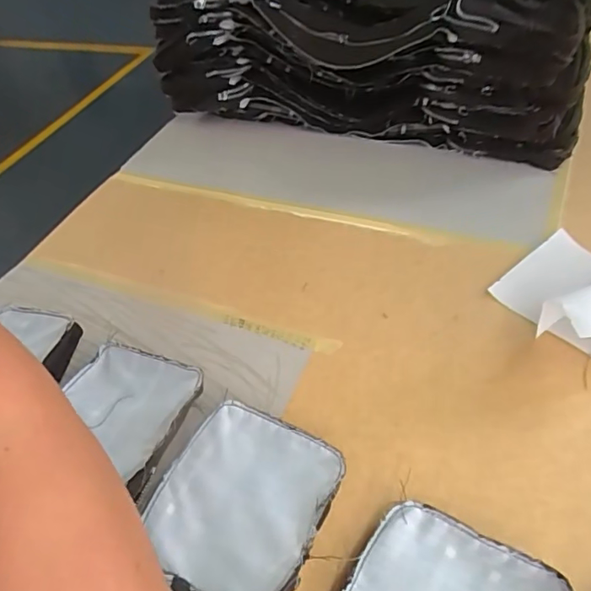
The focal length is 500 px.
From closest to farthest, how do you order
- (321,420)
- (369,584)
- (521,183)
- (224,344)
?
(369,584), (321,420), (224,344), (521,183)

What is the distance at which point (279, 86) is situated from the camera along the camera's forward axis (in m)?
0.670

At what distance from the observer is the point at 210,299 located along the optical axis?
0.505m

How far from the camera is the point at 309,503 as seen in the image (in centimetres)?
34.0

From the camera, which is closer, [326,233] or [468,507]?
[468,507]

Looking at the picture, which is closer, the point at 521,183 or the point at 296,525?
the point at 296,525

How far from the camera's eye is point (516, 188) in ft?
1.869

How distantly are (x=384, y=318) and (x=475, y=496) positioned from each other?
0.171 meters

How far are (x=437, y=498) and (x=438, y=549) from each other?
0.040 meters

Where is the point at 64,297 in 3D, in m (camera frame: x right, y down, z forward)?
(-0.242, 0.002, 0.514)

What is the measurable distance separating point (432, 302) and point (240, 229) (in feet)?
0.753

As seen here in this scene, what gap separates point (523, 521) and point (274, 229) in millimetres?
366

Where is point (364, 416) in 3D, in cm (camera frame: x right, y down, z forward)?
(5.5, 9.7, 40.1)

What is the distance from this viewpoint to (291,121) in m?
0.699

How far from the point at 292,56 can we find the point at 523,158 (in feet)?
0.999

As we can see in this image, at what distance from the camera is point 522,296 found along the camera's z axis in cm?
45.3

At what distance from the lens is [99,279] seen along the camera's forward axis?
529mm

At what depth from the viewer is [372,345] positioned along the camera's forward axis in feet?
1.466

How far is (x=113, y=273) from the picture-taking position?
20.97 inches

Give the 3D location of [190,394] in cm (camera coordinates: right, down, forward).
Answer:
(-8.5, 8.0, 39.8)

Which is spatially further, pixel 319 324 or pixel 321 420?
pixel 319 324

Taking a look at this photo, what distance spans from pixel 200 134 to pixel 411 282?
42.6cm

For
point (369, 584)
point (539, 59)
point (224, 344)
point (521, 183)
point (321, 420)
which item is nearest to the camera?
point (369, 584)
